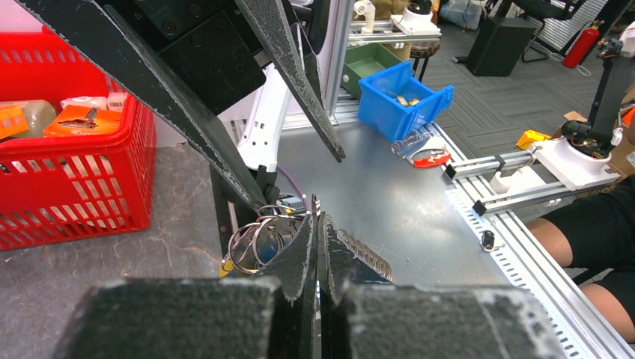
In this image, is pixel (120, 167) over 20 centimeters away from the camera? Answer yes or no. yes
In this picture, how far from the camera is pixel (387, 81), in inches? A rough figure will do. 34 inches
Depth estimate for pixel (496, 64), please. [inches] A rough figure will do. 116 inches
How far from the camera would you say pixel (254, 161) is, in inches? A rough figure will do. 20 inches
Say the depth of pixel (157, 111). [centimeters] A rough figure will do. 14 centimeters
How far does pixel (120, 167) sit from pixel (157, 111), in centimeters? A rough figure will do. 37 centimeters
